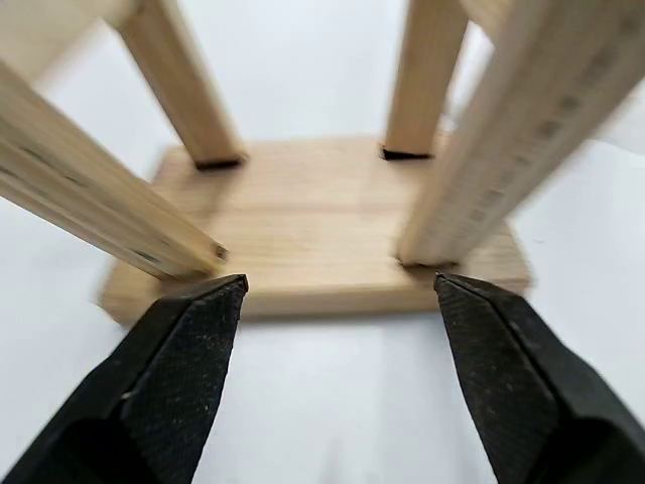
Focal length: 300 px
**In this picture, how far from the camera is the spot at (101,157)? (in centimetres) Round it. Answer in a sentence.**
The distance from the camera to the spot at (101,157) is 11 cm.

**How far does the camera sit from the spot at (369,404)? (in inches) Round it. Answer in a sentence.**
Looking through the camera, the spot at (369,404) is about 6 in away.

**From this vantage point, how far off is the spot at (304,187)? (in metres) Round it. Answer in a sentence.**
From where the picture was taken, the spot at (304,187) is about 0.20 m away.

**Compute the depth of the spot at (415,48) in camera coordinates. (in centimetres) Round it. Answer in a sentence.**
The distance from the camera to the spot at (415,48) is 17 cm.

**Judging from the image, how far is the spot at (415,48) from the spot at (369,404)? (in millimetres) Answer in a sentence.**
distance from the spot at (415,48) to the spot at (369,404) is roughly 189 mm

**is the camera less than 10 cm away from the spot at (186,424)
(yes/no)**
yes

